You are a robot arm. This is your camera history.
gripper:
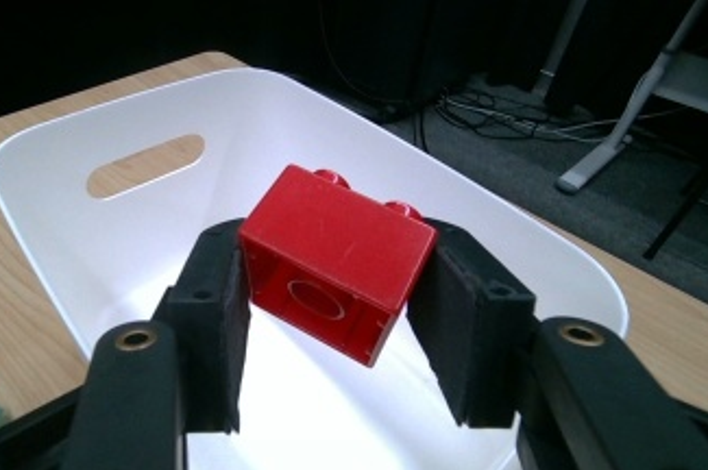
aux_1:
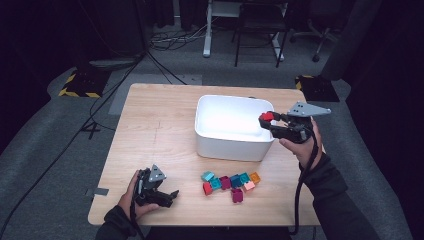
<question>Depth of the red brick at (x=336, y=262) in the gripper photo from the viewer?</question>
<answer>It's roughly 8.6 centimeters from the lens.</answer>
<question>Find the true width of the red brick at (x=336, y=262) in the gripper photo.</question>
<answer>roughly 3.3 centimeters</answer>
